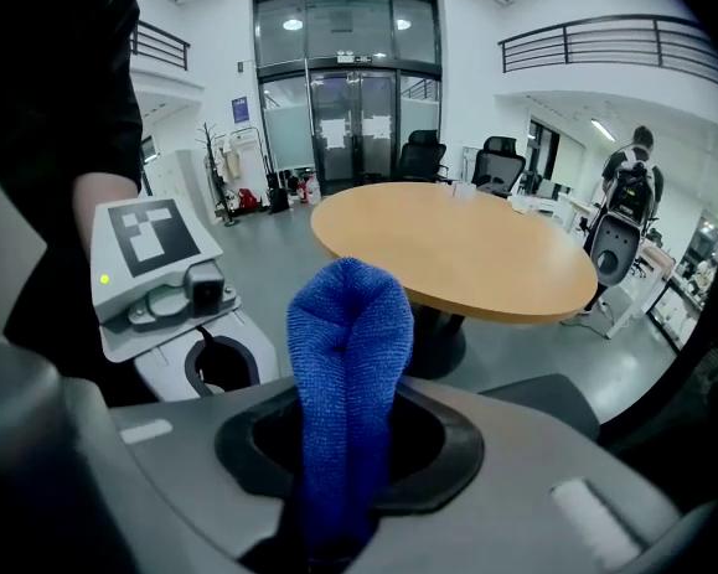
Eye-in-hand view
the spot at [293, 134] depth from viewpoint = 283.6 cm
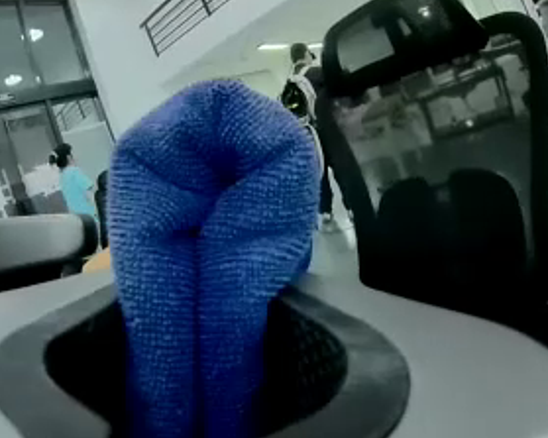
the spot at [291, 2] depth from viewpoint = 336.8 cm
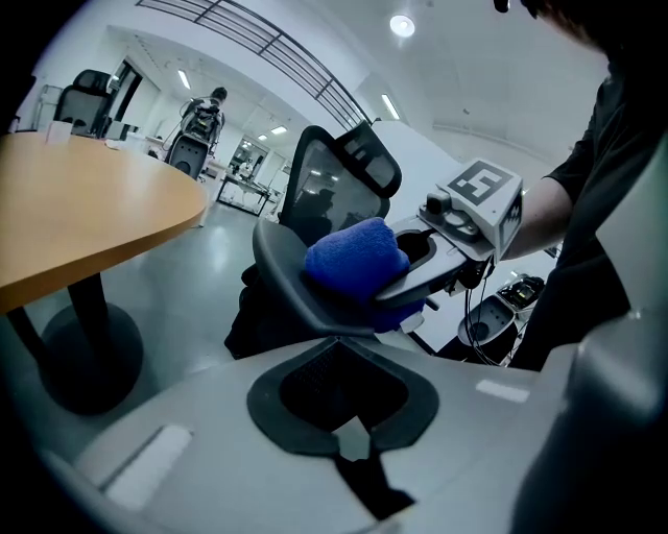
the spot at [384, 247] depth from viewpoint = 13.5 cm
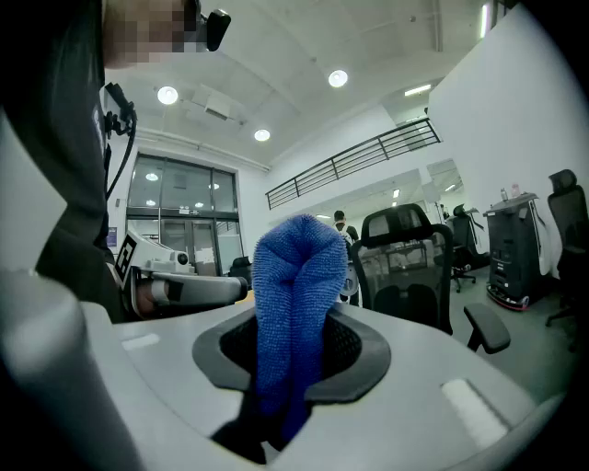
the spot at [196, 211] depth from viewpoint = 374.7 cm
